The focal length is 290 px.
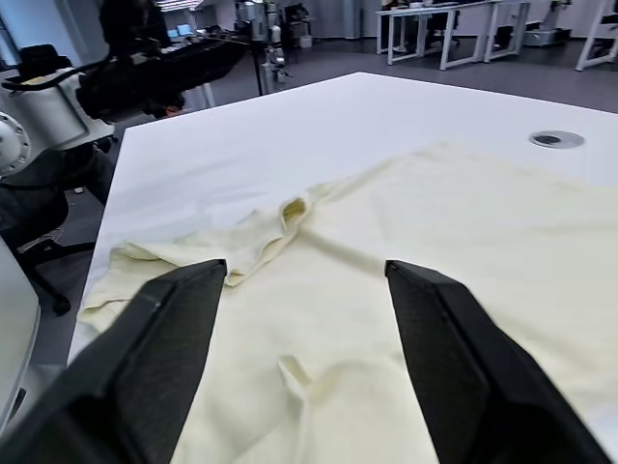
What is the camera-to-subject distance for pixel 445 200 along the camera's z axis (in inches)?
12.07

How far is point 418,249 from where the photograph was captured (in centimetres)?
25.3

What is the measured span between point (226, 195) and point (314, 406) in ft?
0.98

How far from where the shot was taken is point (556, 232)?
0.796 feet

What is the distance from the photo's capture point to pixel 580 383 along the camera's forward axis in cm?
14.9

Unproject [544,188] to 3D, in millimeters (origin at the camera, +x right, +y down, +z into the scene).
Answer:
(238, -62, 295)

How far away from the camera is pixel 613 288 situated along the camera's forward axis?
0.19 m

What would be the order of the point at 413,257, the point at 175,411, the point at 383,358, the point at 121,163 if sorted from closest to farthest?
the point at 175,411 → the point at 383,358 → the point at 413,257 → the point at 121,163

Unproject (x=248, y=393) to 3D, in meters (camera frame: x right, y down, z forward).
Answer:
(-0.034, 0.084, 0.170)

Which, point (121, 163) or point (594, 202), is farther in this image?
point (121, 163)

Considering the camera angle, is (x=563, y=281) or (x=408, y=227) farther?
(x=408, y=227)

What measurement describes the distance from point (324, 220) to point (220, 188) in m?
0.18

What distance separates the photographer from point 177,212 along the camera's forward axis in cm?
37.2

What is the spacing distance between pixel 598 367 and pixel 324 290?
0.538 feet

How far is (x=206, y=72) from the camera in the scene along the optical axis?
0.26 meters

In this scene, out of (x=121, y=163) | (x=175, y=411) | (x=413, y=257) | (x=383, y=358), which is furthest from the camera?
(x=121, y=163)

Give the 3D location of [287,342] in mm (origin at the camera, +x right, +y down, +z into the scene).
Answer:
(-14, 62, 195)

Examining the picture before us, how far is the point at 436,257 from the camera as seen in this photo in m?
0.24

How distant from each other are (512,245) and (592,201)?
0.10 m

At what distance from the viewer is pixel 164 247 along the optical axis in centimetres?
27.4

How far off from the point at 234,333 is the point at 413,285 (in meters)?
0.16

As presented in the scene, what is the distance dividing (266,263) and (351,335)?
10.6cm

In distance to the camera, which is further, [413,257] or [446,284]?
[413,257]
